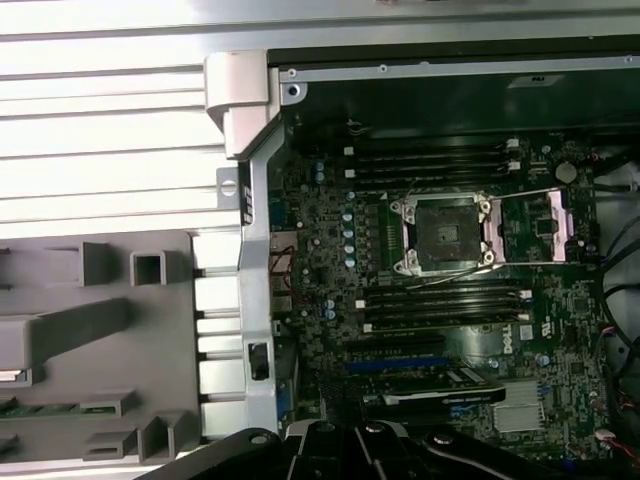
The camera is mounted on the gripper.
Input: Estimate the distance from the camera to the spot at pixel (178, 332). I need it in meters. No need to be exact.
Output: It's about 0.37 metres away.
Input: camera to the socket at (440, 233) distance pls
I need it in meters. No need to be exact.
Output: It's 0.36 metres away.
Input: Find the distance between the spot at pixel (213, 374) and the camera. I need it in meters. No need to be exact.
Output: I'd say 0.38 metres.
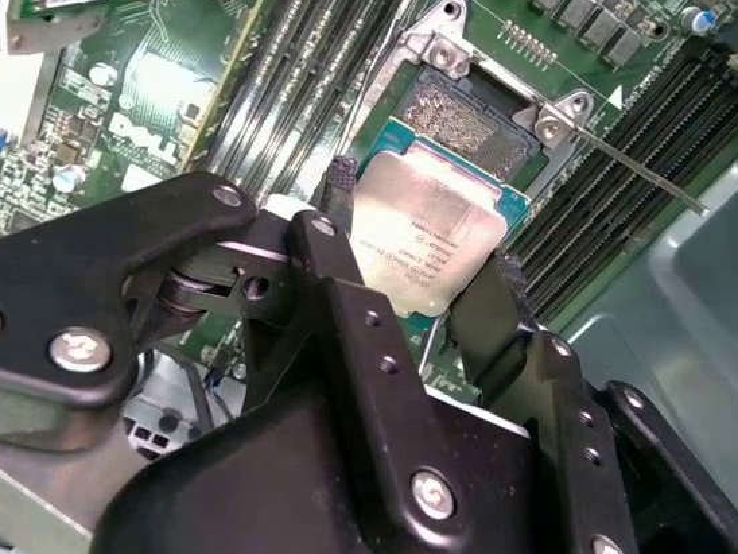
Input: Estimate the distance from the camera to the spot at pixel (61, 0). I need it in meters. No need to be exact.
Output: It's about 0.13 metres away.
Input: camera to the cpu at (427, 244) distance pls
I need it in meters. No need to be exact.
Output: It's 0.15 metres away.
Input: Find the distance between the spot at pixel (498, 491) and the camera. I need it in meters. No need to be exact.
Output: I'd say 0.08 metres.
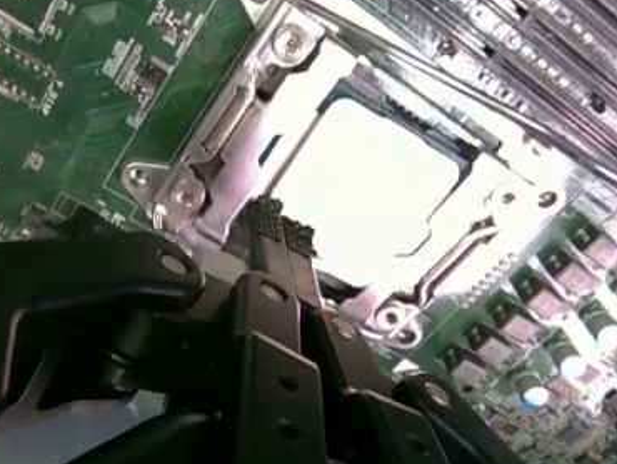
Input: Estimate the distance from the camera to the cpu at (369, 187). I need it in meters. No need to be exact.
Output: It's about 0.17 metres away.
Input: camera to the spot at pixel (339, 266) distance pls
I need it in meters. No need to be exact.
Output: It's 0.18 metres away.
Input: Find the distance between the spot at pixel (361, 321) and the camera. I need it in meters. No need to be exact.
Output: I'd say 0.20 metres.
